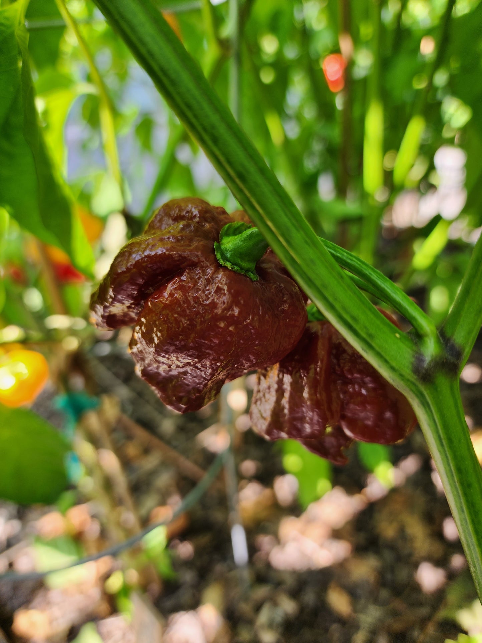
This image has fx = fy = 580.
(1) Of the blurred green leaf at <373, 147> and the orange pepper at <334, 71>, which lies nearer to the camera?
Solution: I'd say the blurred green leaf.
